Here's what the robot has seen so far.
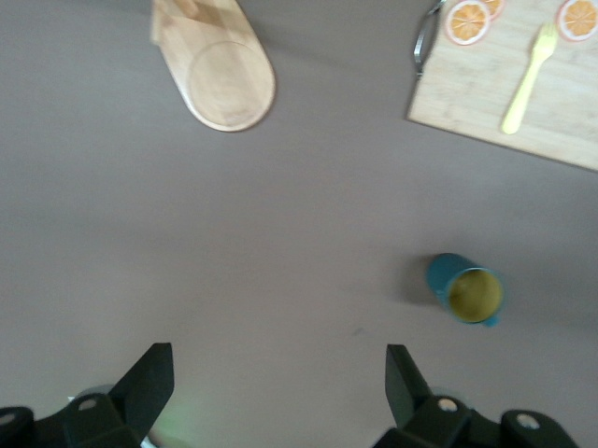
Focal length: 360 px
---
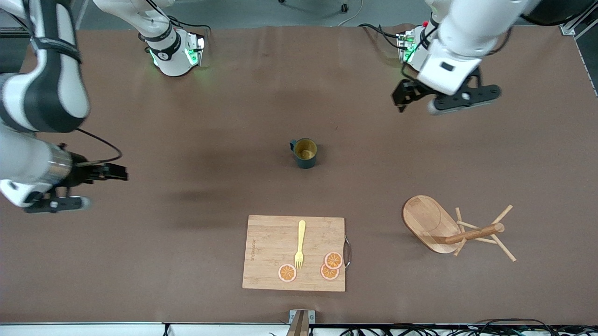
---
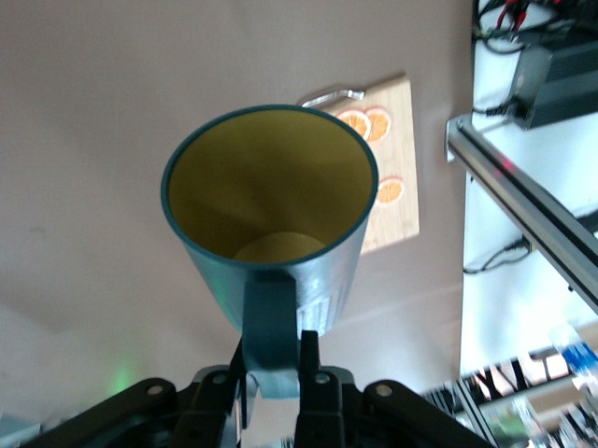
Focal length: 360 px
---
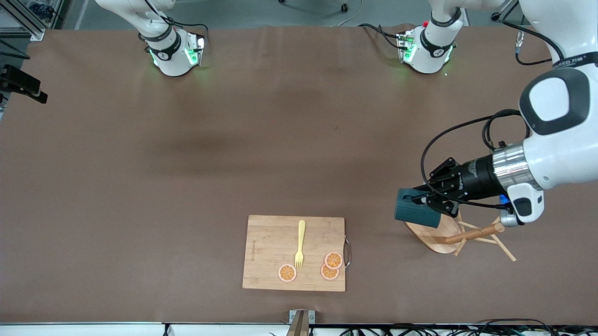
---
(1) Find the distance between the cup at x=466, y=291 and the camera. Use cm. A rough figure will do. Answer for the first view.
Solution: Looks like 56 centimetres.
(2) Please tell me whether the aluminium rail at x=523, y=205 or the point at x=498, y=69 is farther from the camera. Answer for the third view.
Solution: The point at x=498, y=69 sits farther back.
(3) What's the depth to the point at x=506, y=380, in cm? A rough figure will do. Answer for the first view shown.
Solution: Around 62 centimetres.
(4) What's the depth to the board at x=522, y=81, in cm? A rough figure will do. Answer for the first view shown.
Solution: It's roughly 52 centimetres from the lens.
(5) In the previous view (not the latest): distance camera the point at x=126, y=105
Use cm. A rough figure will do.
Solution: About 45 centimetres from the camera.
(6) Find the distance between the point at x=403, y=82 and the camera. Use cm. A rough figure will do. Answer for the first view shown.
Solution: 54 centimetres, roughly.
